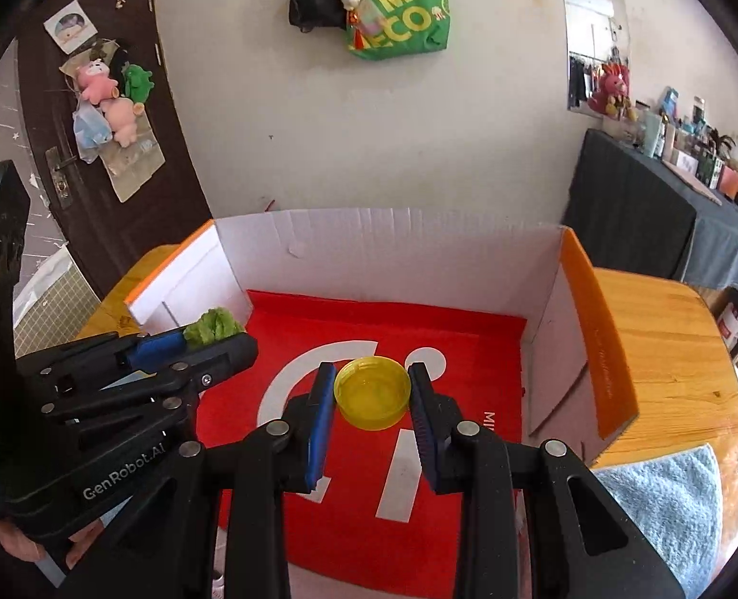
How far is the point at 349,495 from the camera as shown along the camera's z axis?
0.508 ft

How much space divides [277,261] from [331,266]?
0.049 m

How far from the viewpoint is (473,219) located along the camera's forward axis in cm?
17.3

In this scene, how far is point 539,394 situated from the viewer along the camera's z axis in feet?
0.551

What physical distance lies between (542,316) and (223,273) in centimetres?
27.5

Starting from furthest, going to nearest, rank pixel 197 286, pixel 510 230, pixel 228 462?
1. pixel 197 286
2. pixel 510 230
3. pixel 228 462

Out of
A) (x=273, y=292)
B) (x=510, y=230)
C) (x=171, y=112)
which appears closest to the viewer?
(x=510, y=230)

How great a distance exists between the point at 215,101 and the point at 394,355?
4.693 feet

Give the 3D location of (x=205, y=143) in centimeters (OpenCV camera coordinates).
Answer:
(-82.6, -78.6, 117.4)

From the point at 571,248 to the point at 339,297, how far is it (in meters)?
0.182

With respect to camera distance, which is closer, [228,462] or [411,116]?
[228,462]

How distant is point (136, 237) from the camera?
3.304ft

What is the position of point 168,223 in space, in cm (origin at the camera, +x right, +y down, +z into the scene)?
(-100.0, -37.6, 119.5)

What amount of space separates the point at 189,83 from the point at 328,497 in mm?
1624

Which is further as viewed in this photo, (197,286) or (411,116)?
(411,116)

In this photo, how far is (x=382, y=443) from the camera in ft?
0.594

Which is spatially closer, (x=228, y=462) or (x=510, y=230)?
(x=228, y=462)

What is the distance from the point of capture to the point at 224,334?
0.133m

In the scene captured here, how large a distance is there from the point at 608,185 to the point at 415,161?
2.459 ft

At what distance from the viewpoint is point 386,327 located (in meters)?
0.251

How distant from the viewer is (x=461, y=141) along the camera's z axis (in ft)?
3.193

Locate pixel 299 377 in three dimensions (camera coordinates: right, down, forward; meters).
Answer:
(-0.056, 0.063, 0.230)

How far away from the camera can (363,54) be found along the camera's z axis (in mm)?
732
